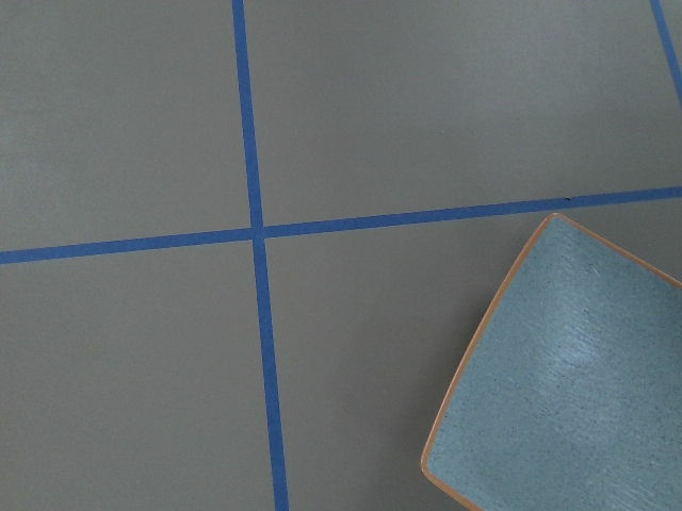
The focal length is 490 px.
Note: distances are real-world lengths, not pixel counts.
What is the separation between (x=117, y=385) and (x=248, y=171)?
0.197m

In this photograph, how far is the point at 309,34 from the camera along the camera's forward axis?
448 mm

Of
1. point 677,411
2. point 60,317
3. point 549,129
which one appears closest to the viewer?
point 677,411

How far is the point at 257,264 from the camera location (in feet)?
1.315

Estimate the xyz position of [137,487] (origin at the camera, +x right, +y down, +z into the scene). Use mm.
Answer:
(-148, 168, 360)

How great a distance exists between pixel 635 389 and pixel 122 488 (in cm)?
37.7

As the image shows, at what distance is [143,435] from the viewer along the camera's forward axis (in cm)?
36.8

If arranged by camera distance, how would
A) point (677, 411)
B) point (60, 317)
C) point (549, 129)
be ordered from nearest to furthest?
point (677, 411) → point (60, 317) → point (549, 129)

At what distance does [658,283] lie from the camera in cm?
36.0

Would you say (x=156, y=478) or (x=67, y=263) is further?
(x=67, y=263)

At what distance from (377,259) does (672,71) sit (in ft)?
1.113

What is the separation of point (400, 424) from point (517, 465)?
3.49 inches

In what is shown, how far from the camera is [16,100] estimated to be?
416 mm

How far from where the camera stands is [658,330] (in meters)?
0.357

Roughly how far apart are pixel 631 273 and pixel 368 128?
0.777ft

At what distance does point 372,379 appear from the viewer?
38.7cm

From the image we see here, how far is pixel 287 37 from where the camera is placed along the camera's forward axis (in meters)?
0.446

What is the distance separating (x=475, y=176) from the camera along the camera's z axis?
42.9 centimetres

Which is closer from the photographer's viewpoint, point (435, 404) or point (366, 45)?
point (435, 404)

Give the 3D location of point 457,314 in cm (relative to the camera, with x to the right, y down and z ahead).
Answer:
(9.5, 4.6, 40.2)

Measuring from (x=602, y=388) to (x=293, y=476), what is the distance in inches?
9.18

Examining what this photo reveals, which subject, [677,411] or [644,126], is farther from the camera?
[644,126]

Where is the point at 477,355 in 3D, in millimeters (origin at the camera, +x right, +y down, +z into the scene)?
(93, 66, 338)
